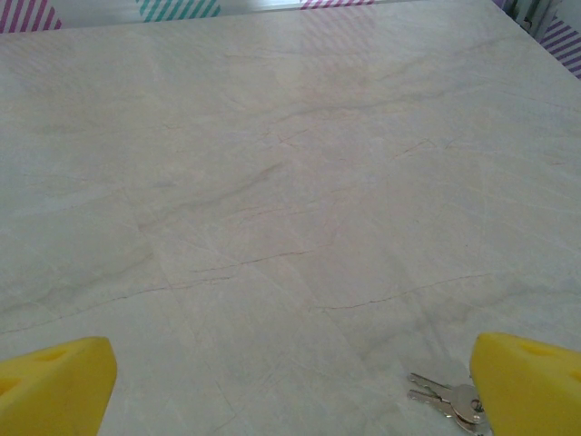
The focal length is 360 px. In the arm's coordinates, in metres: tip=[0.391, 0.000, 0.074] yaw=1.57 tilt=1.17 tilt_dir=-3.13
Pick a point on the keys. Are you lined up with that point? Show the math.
Keys: at (449, 397)
Going straight down, the gripper lands at: (297, 412)
Gap right in the image ≈ 0.061 m
Gap up in the image ≈ 0.004 m
Image right, in the arm's axes = (cos(yaw), sin(yaw)) = (cos(1.57), sin(1.57)) = (0.001, 1.000)
Image up, in the arm's axes = (-sin(yaw), cos(yaw)) = (-1.000, 0.001)
Move = gap right × image right + gap up × image up = 0.061 × (0.001, 1.000) + 0.004 × (-1.000, 0.001) = (-0.004, 0.061) m
Target = tip + move = (0.391, 0.000) + (-0.004, 0.061) = (0.387, 0.061) m
Distance to move = √((-0.004)² + 0.061²) = 0.061 m
Lined up (within 0.02 m)? 0.061 ≥ 0.02, so no
